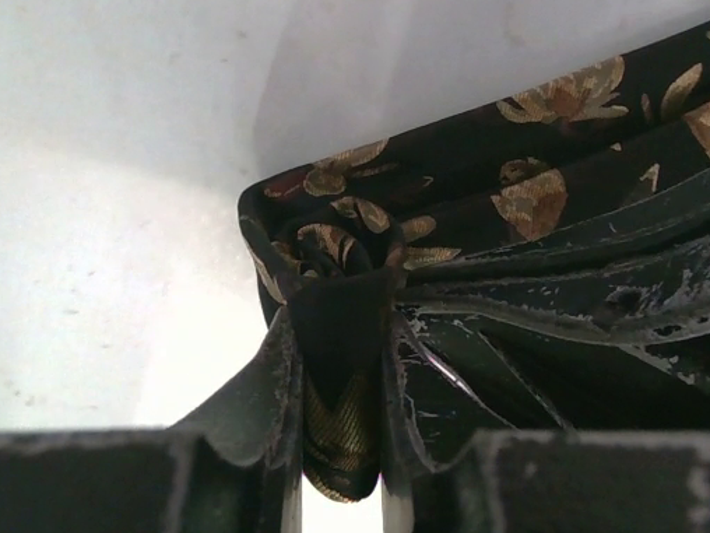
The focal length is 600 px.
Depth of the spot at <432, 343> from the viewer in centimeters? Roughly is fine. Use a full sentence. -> In this image, the depth of the spot at <432, 343> is roughly 13 cm.
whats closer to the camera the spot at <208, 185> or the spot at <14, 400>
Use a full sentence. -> Between the spot at <208, 185> and the spot at <14, 400>, the one closer to the camera is the spot at <208, 185>.
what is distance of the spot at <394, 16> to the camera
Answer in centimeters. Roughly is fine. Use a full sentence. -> The photo places the spot at <394, 16> at a depth of 15 cm.
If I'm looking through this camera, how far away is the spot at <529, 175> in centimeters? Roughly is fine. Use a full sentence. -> The distance between the camera and the spot at <529, 175> comes out to 17 cm.
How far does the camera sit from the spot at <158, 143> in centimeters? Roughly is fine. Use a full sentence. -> In this image, the depth of the spot at <158, 143> is roughly 16 cm.
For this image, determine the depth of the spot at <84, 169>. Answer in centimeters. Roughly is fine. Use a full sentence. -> From the viewpoint of this photo, the spot at <84, 169> is 16 cm away.
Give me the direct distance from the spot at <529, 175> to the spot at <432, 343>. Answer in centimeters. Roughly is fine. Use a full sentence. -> Going straight from the spot at <529, 175> to the spot at <432, 343> covers 7 cm.
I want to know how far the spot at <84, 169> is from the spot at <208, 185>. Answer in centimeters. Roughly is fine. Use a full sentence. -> The segment joining the spot at <84, 169> and the spot at <208, 185> has a length of 3 cm.
